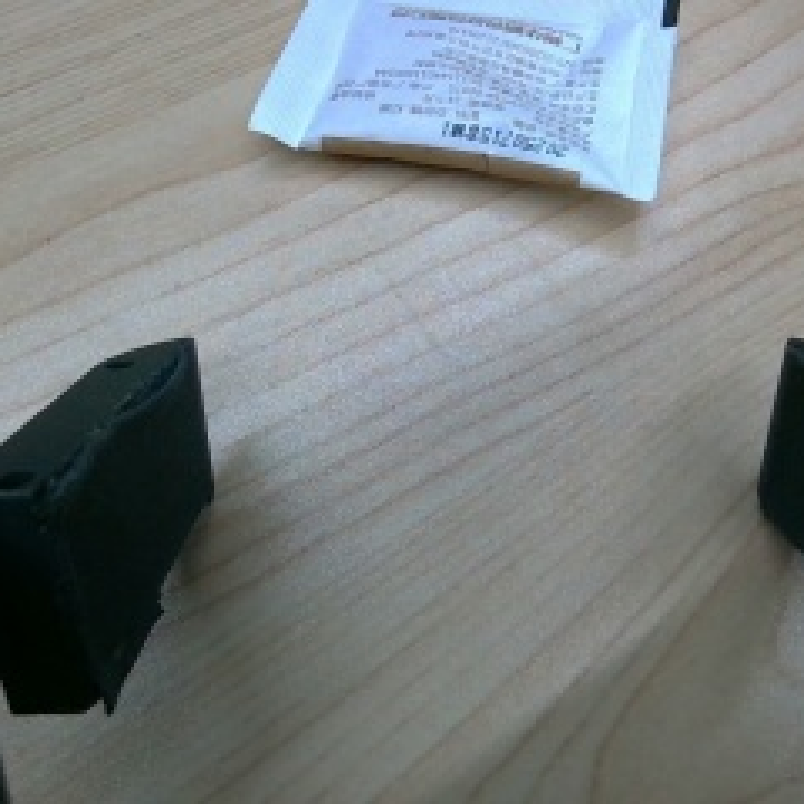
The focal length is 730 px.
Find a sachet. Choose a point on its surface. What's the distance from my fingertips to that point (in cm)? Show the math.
Where the fingertips would meet: at (471, 370), depth ≈ 10.8 cm
Sachet: at (484, 85), depth ≈ 12.5 cm
Forward = object depth - fingertip depth = 12.5 - 10.8 = 1.7 cm
Right of the fingertips ≈ 0.3 cm
Down from the fingertips ≈ -5.0 cm
Total distance = √(forward² + right² + down²) = √(1.7² + 0.3² + (-5.0)²) = 5.3 cm
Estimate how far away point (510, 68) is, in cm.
13.1
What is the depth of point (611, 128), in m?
0.124
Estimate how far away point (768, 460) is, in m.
0.096
